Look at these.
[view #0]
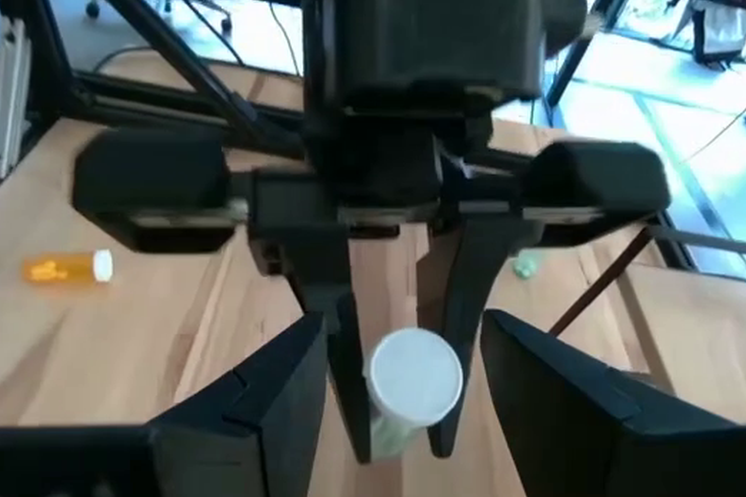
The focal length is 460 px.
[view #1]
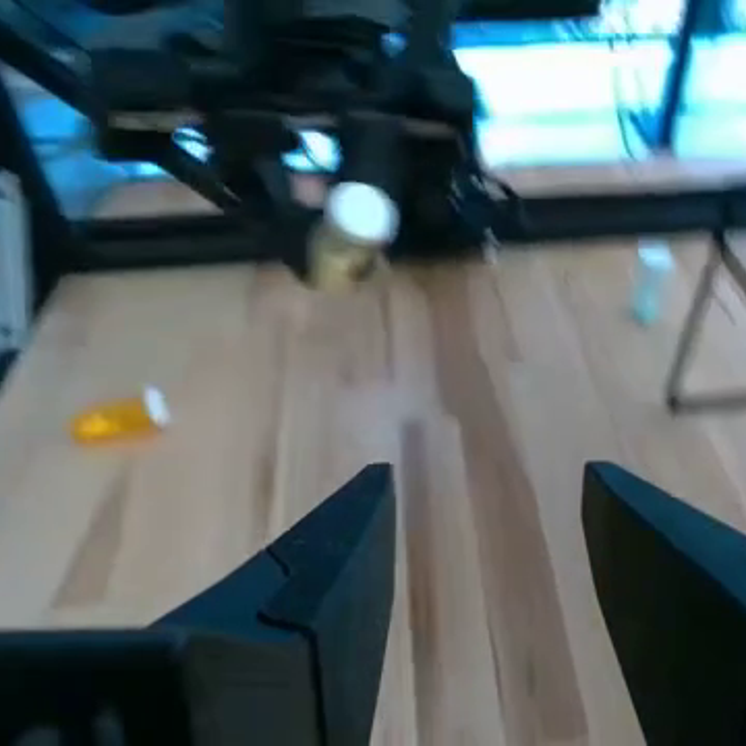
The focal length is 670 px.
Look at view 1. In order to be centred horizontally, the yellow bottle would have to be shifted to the right.
